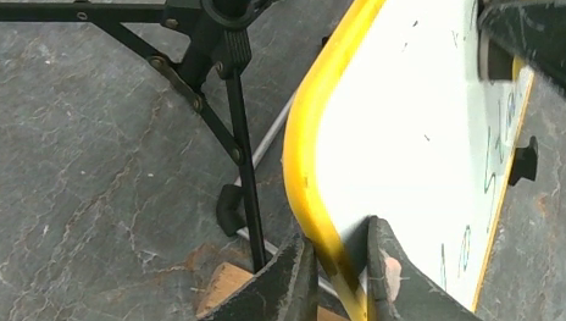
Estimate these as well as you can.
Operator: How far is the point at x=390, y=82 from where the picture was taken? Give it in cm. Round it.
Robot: 14cm
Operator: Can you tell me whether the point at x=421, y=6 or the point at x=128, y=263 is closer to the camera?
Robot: The point at x=421, y=6
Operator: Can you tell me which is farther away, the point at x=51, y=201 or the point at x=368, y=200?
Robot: The point at x=51, y=201
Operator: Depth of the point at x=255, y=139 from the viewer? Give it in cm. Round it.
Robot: 29cm
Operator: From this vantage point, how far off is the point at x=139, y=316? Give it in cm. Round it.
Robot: 24cm
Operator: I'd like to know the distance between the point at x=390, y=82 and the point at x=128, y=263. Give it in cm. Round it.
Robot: 15cm
